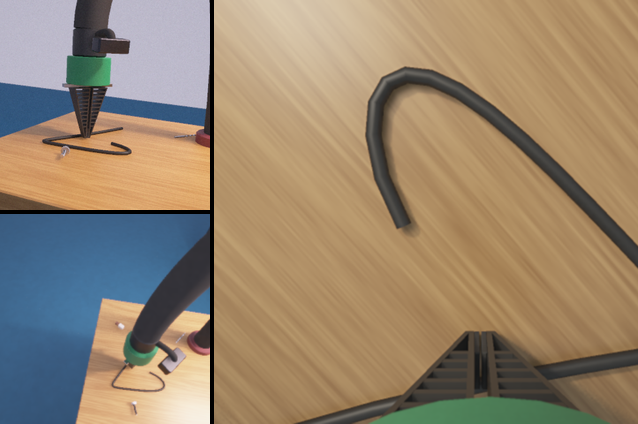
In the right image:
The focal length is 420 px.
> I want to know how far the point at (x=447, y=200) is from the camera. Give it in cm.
16.4cm
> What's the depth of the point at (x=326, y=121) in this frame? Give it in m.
0.167m
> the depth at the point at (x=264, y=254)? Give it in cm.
17.6cm
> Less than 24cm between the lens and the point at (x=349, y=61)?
yes
